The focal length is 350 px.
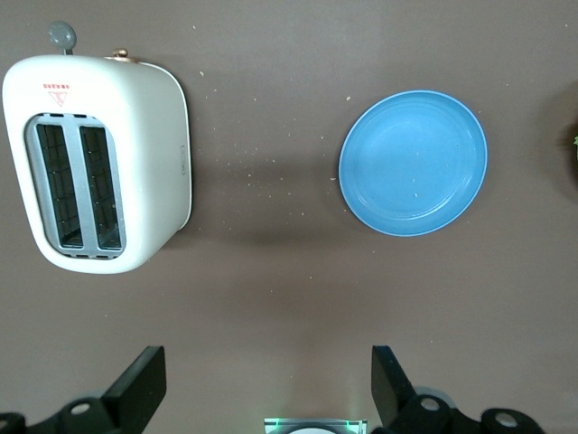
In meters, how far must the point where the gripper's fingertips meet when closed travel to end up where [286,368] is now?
0.500

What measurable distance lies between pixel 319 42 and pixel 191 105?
187mm

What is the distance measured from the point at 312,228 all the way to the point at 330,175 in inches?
3.31

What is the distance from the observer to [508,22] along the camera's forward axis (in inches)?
16.92

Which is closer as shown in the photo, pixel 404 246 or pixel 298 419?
pixel 404 246

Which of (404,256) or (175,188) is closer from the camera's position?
(175,188)

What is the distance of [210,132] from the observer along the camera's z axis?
484 mm

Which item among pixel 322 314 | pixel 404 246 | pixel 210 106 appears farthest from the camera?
pixel 322 314

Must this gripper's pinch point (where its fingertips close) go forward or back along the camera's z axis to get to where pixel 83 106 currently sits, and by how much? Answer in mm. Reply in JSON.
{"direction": "forward", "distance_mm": 155}

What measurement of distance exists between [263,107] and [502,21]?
31.6 centimetres

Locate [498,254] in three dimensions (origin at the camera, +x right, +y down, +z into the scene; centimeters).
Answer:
(32.0, 5.2, 53.7)

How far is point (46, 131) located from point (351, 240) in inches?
15.92

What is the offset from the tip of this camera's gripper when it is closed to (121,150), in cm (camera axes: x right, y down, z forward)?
(-15.2, -12.9, 16.8)

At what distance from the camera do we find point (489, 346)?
1.950 feet

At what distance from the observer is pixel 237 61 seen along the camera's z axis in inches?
17.81

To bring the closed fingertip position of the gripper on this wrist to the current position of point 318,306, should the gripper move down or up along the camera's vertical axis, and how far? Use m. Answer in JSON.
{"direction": "down", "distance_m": 0.079}

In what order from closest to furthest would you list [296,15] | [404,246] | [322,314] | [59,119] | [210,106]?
1. [59,119]
2. [296,15]
3. [210,106]
4. [404,246]
5. [322,314]

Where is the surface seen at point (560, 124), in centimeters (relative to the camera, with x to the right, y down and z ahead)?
(36.3, -13.1, 46.9)

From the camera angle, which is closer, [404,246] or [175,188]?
[175,188]

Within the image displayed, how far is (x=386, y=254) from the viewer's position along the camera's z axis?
0.541 meters

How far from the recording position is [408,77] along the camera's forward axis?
1.490 feet

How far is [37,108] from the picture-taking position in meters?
0.321

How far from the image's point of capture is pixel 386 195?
1.648 ft

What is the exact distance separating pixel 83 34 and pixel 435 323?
666 mm

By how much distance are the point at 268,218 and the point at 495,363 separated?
0.471 m

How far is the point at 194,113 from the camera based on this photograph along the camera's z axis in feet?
1.561

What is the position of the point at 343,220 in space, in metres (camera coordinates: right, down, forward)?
(0.077, -0.001, 0.524)
